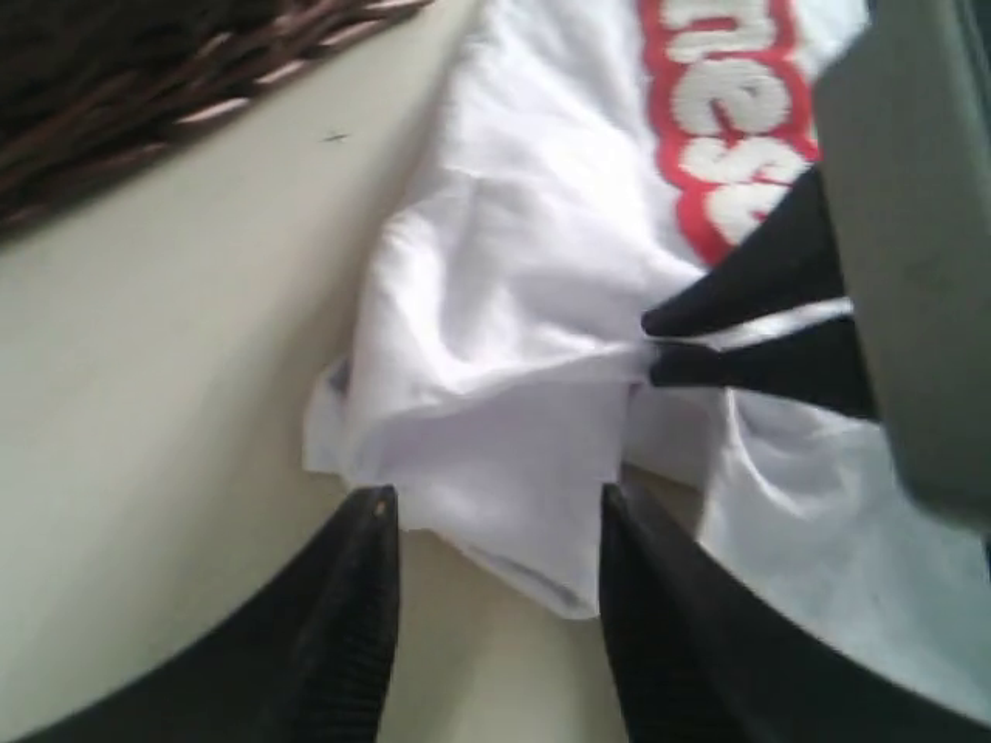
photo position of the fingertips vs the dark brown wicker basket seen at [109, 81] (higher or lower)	lower
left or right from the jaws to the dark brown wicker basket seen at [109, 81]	left
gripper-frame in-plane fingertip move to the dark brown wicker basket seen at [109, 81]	left: 12 centimetres, up: 6 centimetres
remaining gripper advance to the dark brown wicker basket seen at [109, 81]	14 centimetres
